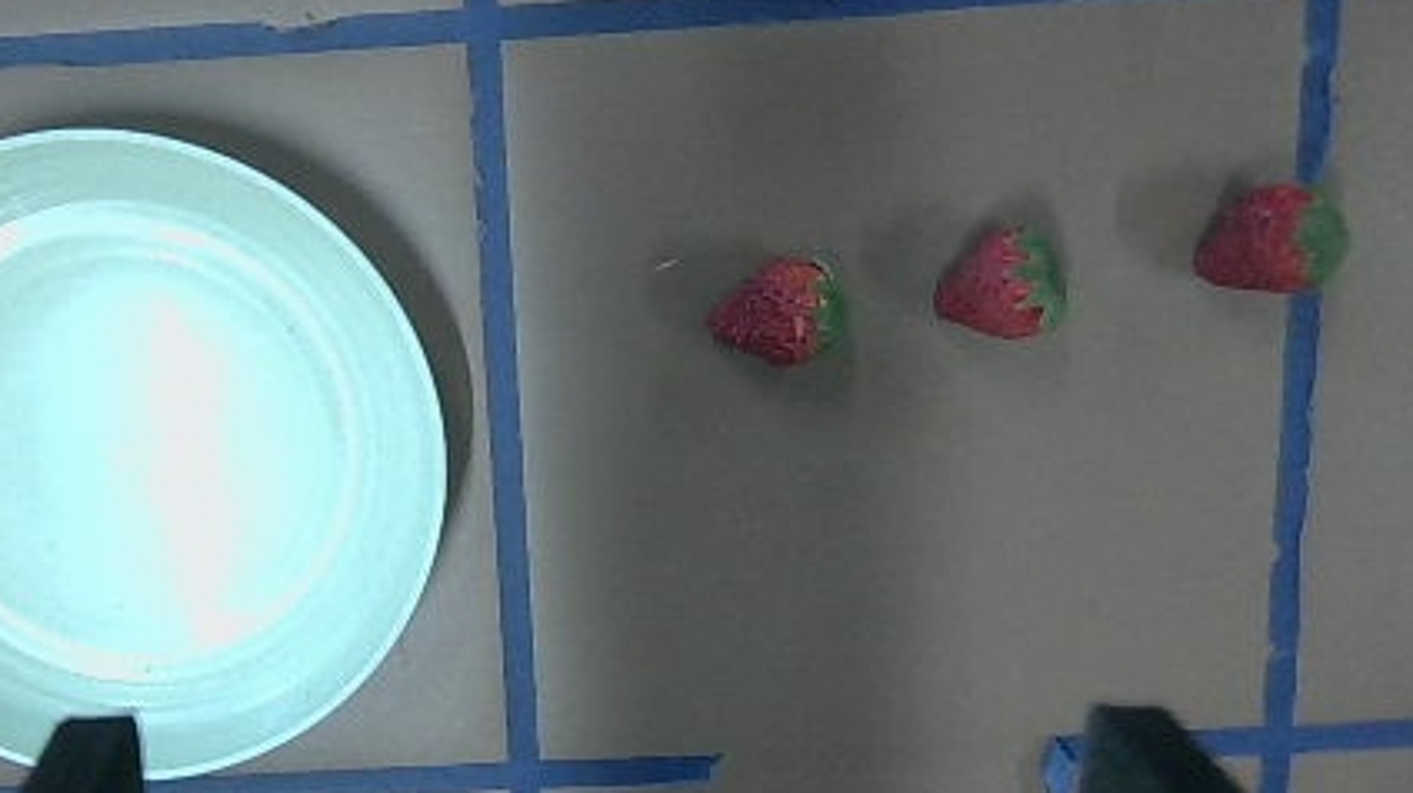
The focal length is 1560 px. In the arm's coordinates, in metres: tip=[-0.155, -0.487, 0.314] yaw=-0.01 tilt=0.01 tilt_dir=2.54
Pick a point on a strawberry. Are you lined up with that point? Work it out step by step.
Strawberry: at (1281, 238)
Where the gripper would land: (569, 296)
Error right in the picture ≈ 0.194 m
Error up in the picture ≈ 0.019 m
Picture right, in the arm's axes = (cos(yaw), sin(yaw)) = (cos(-0.01), sin(-0.01)) = (1.000, -0.010)
Picture up, in the arm's axes = (-sin(yaw), cos(yaw)) = (0.010, 1.000)
Move = error right × picture right + error up × picture up = 0.194 × (1.000, -0.010) + 0.019 × (0.010, 1.000) = (0.194, 0.017) m
Goal = tip + move = (-0.155, -0.487) + (0.194, 0.017) = (0.039, -0.470) m
Distance to move = √(0.194² + 0.017²) = 0.195 m
Lined up (within 0.02 m)? 0.195 ≥ 0.02, so no
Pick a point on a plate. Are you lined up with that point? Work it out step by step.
Plate: at (111, 448)
Where the gripper would land: (569, 296)
Error right in the picture ≈ -0.139 m
Error up in the picture ≈ -0.043 m
Picture right, in the arm's axes = (cos(yaw), sin(yaw)) = (cos(-0.01), sin(-0.01)) = (1.000, -0.010)
Picture up, in the arm's axes = (-sin(yaw), cos(yaw)) = (0.010, 1.000)
Move = error right × picture right + error up × picture up = -0.139 × (1.000, -0.010) + (-0.043) × (0.010, 1.000) = (-0.139, -0.042) m
Goal = tip + move = (-0.155, -0.487) + (-0.139, -0.042) = (-0.294, -0.529) m
Distance to move = √((-0.139)² + (-0.042)²) = 0.145 m
Lined up (within 0.02 m)? 0.145 ≥ 0.02, so no
